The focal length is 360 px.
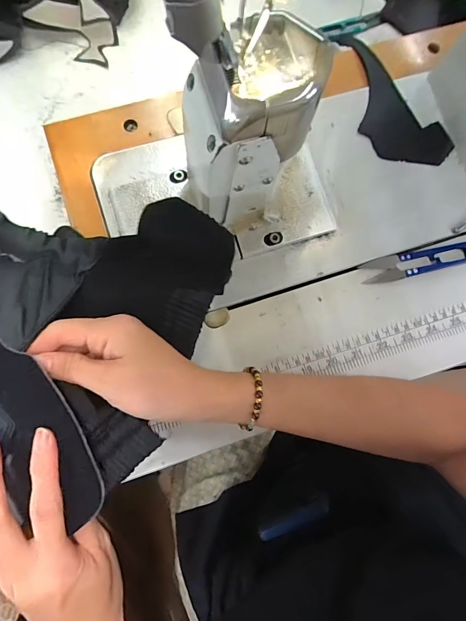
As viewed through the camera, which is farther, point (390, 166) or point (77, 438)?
point (390, 166)

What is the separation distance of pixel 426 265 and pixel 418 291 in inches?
1.17

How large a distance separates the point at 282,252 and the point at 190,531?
0.384 metres

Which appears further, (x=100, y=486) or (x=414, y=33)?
(x=414, y=33)

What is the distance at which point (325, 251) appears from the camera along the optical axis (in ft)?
1.152

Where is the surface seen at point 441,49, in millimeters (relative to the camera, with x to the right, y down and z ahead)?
(221, -277, 379)

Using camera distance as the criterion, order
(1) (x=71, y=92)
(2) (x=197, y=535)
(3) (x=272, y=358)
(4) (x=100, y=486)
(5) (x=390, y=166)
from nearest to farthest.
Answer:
(4) (x=100, y=486) < (3) (x=272, y=358) < (5) (x=390, y=166) < (1) (x=71, y=92) < (2) (x=197, y=535)

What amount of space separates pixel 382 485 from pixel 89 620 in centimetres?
27.8

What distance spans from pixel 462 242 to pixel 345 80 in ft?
0.683

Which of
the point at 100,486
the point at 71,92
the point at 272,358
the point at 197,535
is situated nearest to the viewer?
the point at 100,486

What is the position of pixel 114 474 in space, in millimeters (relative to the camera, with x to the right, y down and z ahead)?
(-79, 109, 241)

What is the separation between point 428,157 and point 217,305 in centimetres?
26.5

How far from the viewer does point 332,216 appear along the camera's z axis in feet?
1.148

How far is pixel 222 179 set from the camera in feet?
0.736

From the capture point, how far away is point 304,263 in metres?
0.349

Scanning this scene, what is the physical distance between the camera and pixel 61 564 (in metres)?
0.209

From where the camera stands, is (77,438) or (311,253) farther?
(311,253)

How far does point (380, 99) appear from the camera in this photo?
36.4 cm

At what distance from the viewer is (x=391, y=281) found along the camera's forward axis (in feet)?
1.142

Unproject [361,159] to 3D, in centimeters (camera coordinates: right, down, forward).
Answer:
(13.1, -15.3, 36.2)

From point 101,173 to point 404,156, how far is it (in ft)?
0.990

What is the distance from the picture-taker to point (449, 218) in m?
0.357

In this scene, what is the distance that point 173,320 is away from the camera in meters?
0.250
